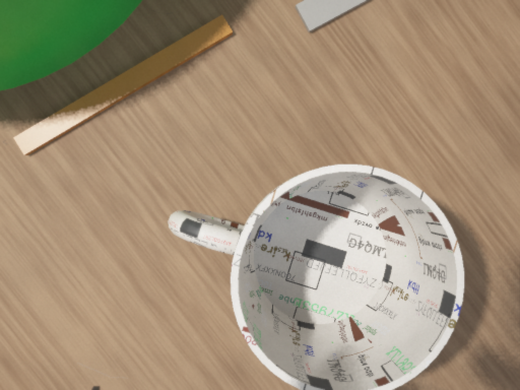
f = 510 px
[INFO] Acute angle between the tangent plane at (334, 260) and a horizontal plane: 0°
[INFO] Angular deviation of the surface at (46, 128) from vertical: 90°
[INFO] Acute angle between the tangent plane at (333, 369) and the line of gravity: 4°
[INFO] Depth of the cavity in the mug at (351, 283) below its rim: 3 inches
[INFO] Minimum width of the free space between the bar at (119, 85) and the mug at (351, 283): 3 inches
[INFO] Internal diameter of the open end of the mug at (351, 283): 3 inches
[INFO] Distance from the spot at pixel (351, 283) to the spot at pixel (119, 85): 6 inches
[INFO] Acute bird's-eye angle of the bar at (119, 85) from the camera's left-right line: 31°
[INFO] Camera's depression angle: 88°
